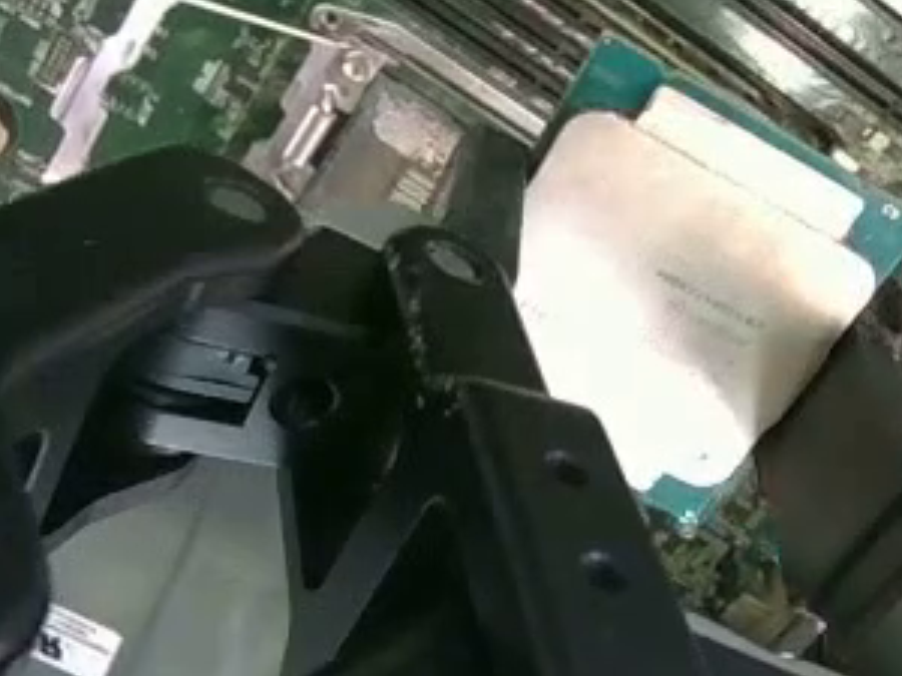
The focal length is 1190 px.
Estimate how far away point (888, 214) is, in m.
0.139
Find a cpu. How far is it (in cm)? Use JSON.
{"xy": [699, 307], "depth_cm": 14.3}
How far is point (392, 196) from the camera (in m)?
0.333
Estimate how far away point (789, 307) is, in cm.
14.3
